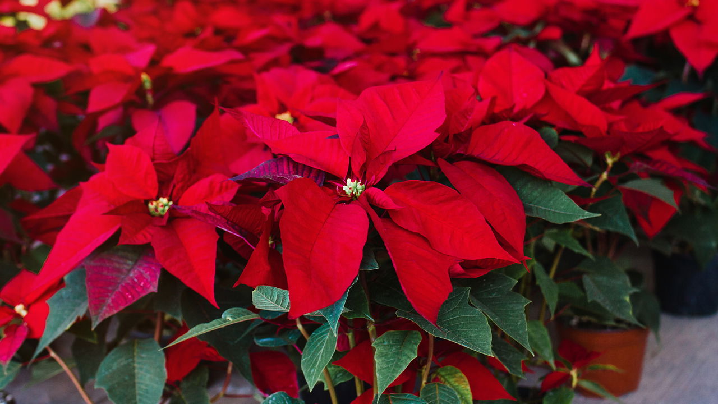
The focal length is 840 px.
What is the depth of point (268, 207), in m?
0.71
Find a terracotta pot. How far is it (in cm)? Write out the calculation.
Location: (612, 354)
Edges: (558, 322), (640, 376)
Size in the image = √((640 − 558)² + (376 − 322)²) = 98 px
Physical size ≈ 12.8 cm
Depth = focal length × physical size / size in the image = 840 × 12.8 / 98 = 109.7 cm
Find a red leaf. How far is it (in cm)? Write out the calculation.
Location: (318, 246)
Edges: (311, 179), (321, 307)
Size in the image = √((321 − 311)² + (307 − 179)²) = 128 px
Physical size ≈ 9.8 cm
Depth = focal length × physical size / size in the image = 840 × 9.8 / 128 = 64.3 cm
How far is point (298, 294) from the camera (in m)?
0.62
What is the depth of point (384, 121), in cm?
72.2
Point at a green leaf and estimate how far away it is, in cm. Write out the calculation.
Location: (544, 198)
Edges: (500, 170), (595, 216)
Size in the image = √((595 − 500)² + (216 − 170)²) = 106 px
Physical size ≈ 9.5 cm
Depth = focal length × physical size / size in the image = 840 × 9.5 / 106 = 75.3 cm
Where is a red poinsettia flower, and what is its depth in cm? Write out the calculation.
Location: (144, 217)
Edges: (68, 221), (232, 197)
Size in the image = √((232 − 68)² + (221 − 197)²) = 166 px
Physical size ≈ 15.3 cm
Depth = focal length × physical size / size in the image = 840 × 15.3 / 166 = 77.4 cm
